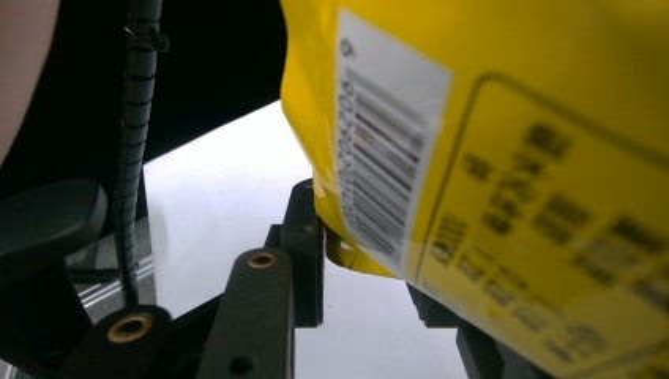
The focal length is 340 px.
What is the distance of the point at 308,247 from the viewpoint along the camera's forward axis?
0.081m

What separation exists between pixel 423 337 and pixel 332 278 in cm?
7.1

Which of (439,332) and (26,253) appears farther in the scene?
(26,253)

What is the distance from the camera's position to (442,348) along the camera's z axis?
187 mm

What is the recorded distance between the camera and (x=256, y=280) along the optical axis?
0.221 feet

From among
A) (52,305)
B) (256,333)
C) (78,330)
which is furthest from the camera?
(78,330)

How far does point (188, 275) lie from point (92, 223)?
8.5 centimetres

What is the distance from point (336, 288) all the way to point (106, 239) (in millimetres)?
1417

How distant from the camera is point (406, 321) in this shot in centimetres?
20.3

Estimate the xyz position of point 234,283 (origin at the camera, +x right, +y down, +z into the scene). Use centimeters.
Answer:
(-1.9, 1.8, 6.6)

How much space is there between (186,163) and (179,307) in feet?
0.612

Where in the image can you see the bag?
(489,158)

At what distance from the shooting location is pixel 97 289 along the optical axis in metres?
1.195

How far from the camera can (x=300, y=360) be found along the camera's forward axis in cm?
20.3

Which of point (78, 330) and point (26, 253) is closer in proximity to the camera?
point (26, 253)

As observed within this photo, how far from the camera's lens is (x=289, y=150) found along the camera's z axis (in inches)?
13.90

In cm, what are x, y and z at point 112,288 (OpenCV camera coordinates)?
(-77.4, 34.7, 119.3)

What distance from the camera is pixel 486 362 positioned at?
67mm
